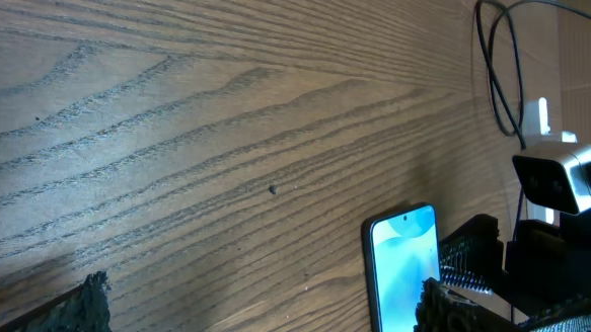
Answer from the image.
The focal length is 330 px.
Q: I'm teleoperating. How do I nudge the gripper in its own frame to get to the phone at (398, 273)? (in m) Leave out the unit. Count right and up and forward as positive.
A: 0.095, -0.091, 0.113
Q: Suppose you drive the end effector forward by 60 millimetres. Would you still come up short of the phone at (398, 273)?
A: Yes.
